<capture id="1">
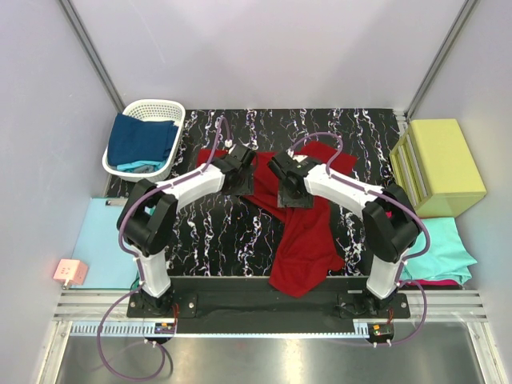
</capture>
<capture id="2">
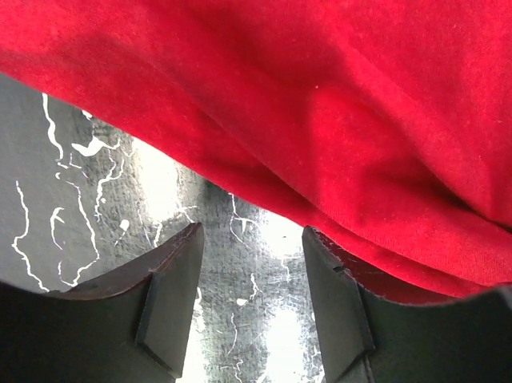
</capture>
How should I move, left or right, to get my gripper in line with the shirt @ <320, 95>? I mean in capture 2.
Right
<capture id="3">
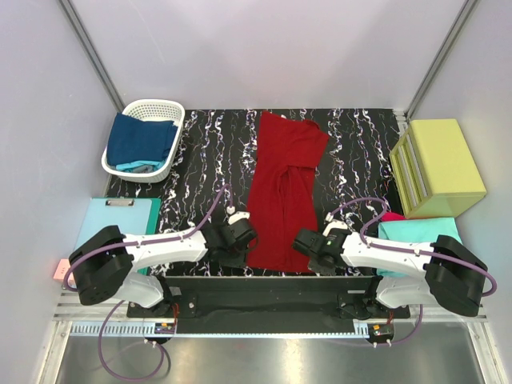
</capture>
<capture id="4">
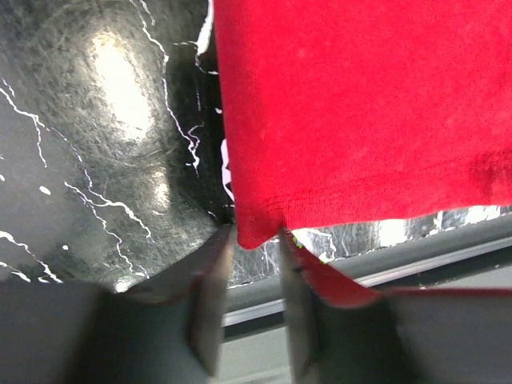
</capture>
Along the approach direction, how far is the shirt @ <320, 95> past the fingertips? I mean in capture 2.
55 mm
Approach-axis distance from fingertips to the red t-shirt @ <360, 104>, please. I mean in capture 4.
27 mm
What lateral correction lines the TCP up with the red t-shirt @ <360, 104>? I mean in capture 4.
43 mm to the right
